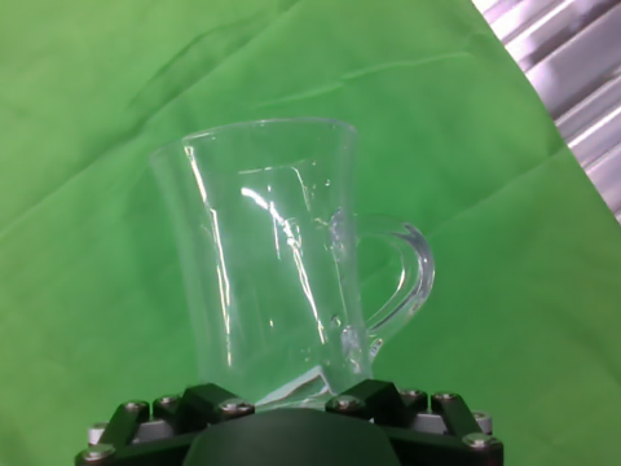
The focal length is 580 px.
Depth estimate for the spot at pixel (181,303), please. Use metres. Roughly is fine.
0.42

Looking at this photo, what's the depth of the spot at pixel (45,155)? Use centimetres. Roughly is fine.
39

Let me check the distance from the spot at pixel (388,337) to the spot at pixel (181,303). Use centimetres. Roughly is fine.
15

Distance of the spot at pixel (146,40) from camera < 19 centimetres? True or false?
false

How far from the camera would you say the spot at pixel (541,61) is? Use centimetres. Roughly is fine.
39

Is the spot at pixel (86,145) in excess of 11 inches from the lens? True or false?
true

